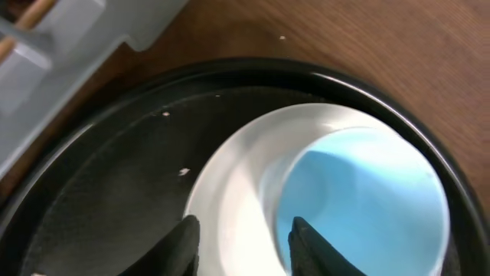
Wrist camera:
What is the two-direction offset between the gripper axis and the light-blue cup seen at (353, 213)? Move the gripper 0.063 m right and 0.027 m down.
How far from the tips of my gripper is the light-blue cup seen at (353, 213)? I'd put it at 0.079 m.
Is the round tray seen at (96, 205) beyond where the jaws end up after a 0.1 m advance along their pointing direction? Nope.
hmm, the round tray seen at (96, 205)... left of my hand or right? Left!
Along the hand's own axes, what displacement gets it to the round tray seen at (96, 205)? In the end effector's own frame, reaching the round tray seen at (96, 205) takes a move of 0.101 m left, 0.041 m down and 0.061 m forward.
